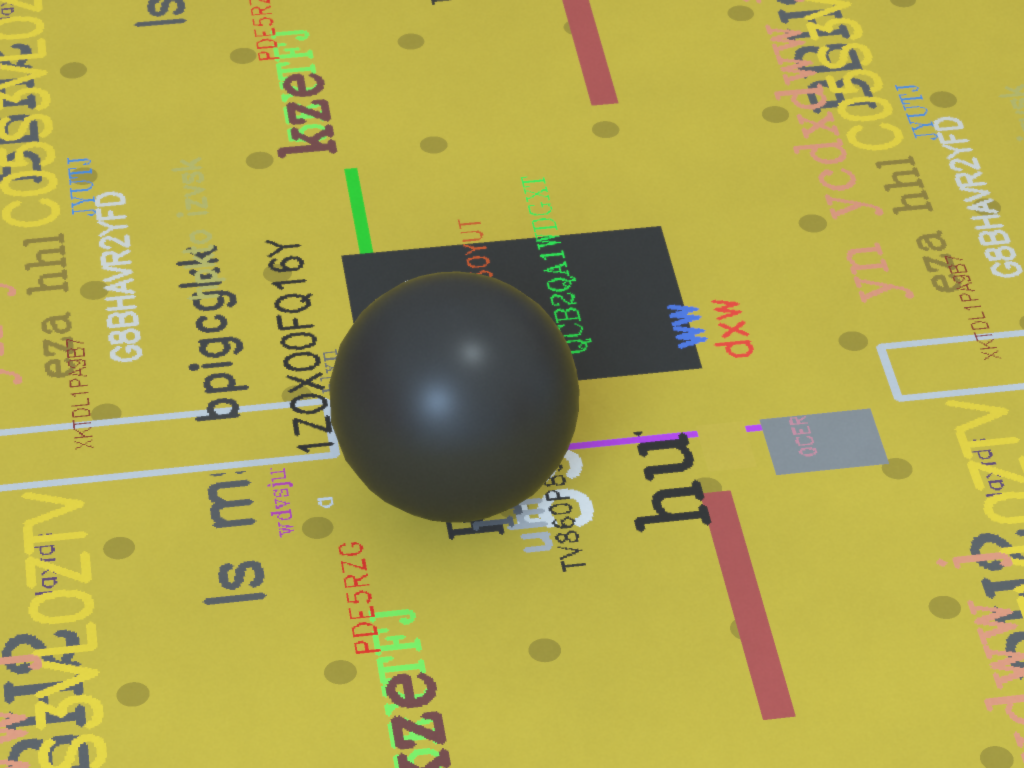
Measured from the camera, the farther of the surface at [516, 57] and the ball @ [454, 397] is the surface at [516, 57].
The surface at [430, 323] appears at a camera distance of 0.56 m.
distance from the surface at [375, 350] to the surface at [516, 57] is roughly 0.14 m
The surface at [347, 442] lies at roughly 0.57 m from the camera.
The image puts the surface at [427, 380] at a depth of 0.56 m.
A string stretched from the ball @ [454, 397] to the surface at [393, 366] would measure 0.01 m.
The surface at [375, 350] appears at a camera distance of 0.56 m.
